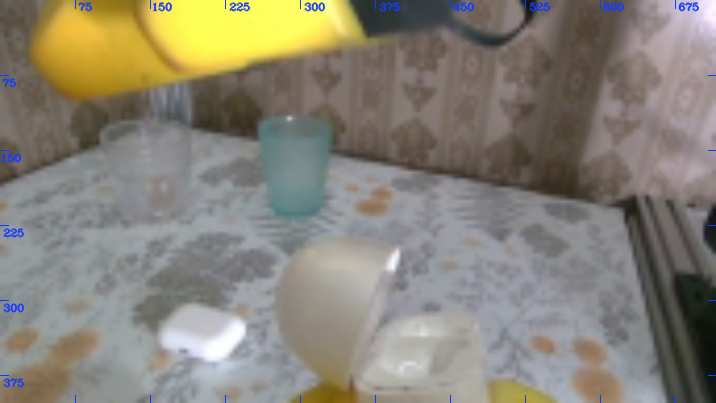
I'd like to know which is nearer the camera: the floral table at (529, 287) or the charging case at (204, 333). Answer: the charging case
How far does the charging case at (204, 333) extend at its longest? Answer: 57 mm
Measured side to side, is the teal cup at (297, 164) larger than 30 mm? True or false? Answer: true
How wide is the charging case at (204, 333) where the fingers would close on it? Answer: 39 mm
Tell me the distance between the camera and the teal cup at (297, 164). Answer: 545 mm
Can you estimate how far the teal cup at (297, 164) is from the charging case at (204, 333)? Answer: 219 mm
